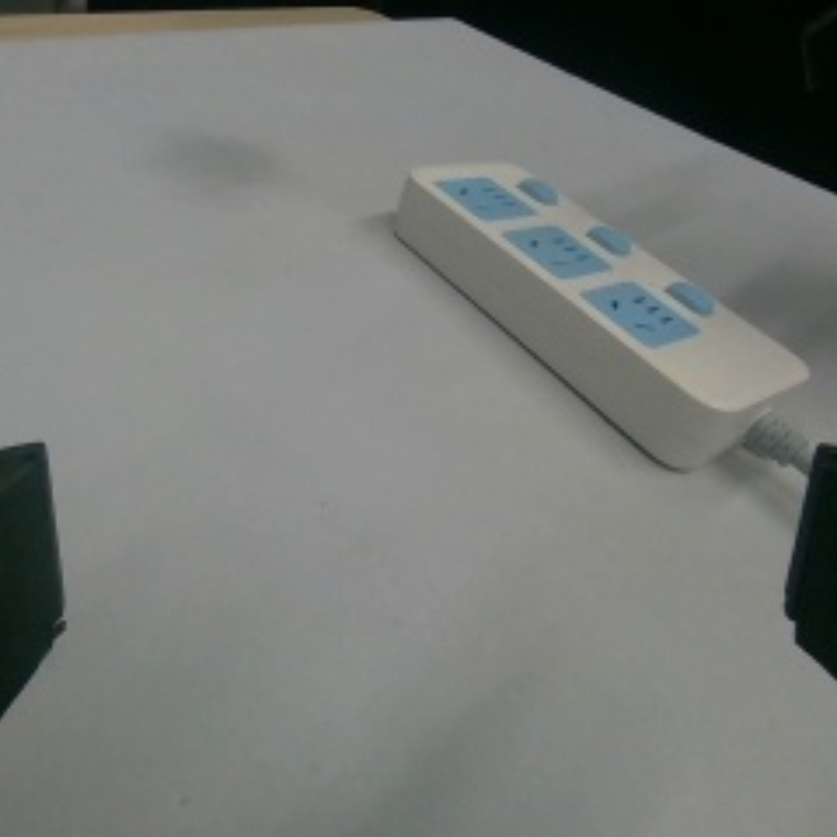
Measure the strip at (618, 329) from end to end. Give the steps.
True size ≈ 16.2 cm
Edge pixels: (410, 180), (751, 424)
Size in the image = √((751 − 410)² + (424 − 180)²) = 419 px
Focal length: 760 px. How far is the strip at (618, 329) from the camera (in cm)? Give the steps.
Distance = focal length × true size / size in the image = 760 × 16.2 / 419 = 29.4 cm
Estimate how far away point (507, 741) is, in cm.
17.1
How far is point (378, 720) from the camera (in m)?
0.168
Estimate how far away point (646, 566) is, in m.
0.221
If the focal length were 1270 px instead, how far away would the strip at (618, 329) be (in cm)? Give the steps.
Distance = focal length × true size / size in the image = 1270 × 16.2 / 419 = 49.1 cm
